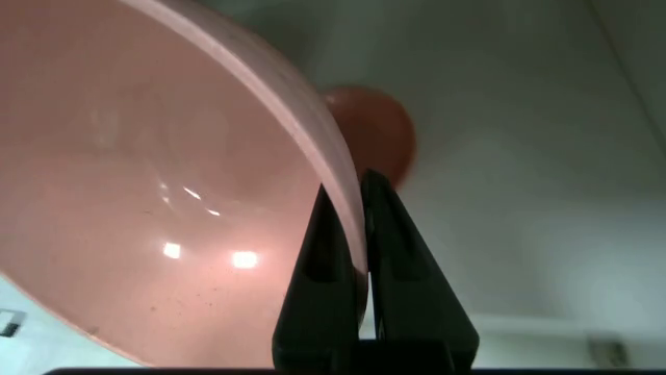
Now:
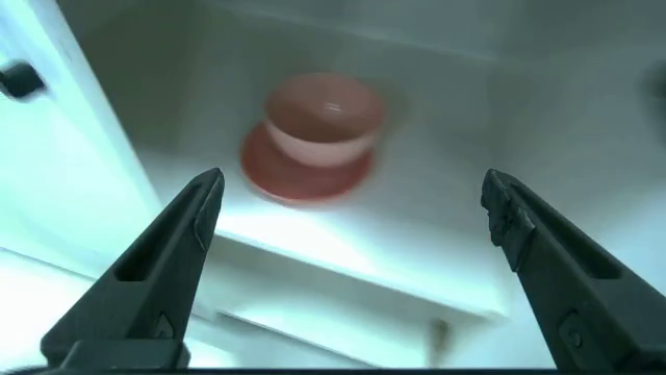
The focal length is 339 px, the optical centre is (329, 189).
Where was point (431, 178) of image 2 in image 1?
[528, 136]
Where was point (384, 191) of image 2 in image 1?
[455, 184]
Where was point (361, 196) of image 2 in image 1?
[420, 205]
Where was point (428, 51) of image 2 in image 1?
out of view
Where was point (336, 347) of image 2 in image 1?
out of view
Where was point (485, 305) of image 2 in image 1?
out of view
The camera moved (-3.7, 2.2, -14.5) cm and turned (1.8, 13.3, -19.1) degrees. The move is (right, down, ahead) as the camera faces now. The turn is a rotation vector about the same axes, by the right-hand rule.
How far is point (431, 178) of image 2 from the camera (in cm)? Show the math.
In image 1: (528, 136)
Lens distortion: small
With the camera's turn undone = (528, 136) rotated by (-1.8, -13.3, 19.1) degrees = (438, 200)
Disparity in y = 200 - 178 = 22 px
Pixels from centre = 200 - 189 = 11 px
Depth = (focal length × move down - pixels from centre × move ahead) / disparity = (339 × 2.2 - 11 × (-14.5)) / 22 = (745.8 - (-159.5)) / 22 = 905.3 / 22 = 41.1 cm
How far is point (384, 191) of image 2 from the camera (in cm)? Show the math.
In image 1: (455, 184)
Lens distortion: small
With the camera's turn undone = (455, 184) rotated by (-1.8, -13.3, 19.1) degrees = (366, 221)
Disparity in y = 221 - 191 = 30 px
Pixels from centre = 221 - 189 = 32 px
Depth = (focal length × move down - pixels from centre × move ahead) / disparity = (339 × 2.2 - 32 × (-14.5)) / 30 = (745.8 - (-464)) / 30 = 1209.8 / 30 = 40.3 cm
